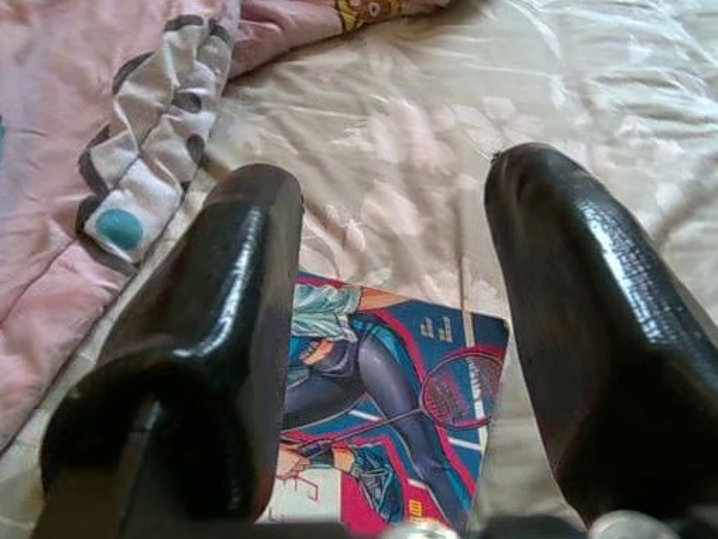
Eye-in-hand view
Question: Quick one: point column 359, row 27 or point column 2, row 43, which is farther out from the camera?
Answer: Point column 359, row 27.

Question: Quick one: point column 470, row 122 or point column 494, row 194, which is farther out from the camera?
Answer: Point column 470, row 122.

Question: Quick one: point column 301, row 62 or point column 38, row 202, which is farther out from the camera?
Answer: Point column 301, row 62.

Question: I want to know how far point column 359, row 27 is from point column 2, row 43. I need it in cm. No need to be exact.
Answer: 29 centimetres.

